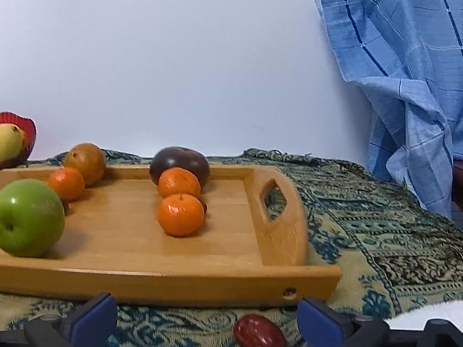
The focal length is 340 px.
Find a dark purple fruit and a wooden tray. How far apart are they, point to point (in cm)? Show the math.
Dark purple fruit: pixel (185, 158), depth ≈ 36.2 cm
Wooden tray: pixel (246, 257), depth ≈ 24.5 cm
Gap across the image ≈ 10.5 cm
Depth gap = 36.2 − 24.5 = 11.7 cm
Distance = √(gap across the image² + depth gap²) = √(10.5² + 11.7²) = 15.7 cm
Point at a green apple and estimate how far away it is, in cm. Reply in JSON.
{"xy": [27, 212], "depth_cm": 21.1}
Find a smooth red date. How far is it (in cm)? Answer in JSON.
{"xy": [259, 336], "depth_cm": 16.7}
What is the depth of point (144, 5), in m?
0.672
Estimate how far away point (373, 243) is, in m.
0.284
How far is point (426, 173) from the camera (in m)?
0.522
